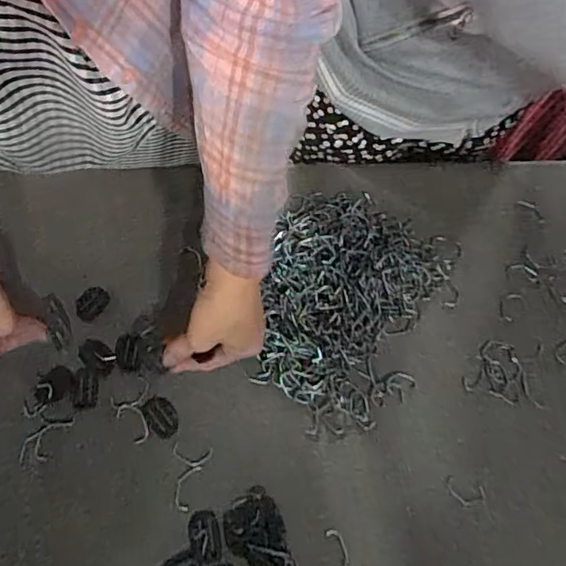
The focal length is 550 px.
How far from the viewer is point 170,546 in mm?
480

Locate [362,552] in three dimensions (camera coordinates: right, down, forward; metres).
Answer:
(0.054, 0.207, 0.519)

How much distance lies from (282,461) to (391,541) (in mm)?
103

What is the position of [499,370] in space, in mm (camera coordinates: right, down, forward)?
(199, 73, 611)

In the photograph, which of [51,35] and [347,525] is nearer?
[51,35]

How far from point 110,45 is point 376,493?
433 mm

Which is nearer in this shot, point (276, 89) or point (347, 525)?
point (276, 89)

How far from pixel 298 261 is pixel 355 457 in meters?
0.177

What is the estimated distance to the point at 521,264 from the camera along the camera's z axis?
2.186ft

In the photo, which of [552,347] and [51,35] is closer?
[51,35]

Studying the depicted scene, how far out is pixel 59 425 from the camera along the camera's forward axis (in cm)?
48.3

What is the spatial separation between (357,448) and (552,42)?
365mm

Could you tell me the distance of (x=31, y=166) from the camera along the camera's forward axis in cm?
41.3

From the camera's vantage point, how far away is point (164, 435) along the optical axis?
0.506m

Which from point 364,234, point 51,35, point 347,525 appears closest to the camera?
point 51,35

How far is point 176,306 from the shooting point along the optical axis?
21.53 inches

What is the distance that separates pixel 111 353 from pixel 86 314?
46 millimetres

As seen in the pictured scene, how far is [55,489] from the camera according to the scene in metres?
0.469

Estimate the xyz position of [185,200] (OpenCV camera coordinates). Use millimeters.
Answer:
(-111, -94, 587)

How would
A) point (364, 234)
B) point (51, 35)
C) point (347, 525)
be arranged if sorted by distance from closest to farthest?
1. point (51, 35)
2. point (347, 525)
3. point (364, 234)

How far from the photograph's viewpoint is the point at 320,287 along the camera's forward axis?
568 millimetres

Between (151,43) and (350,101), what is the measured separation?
285 millimetres

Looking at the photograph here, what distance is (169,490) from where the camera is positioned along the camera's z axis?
0.494 meters
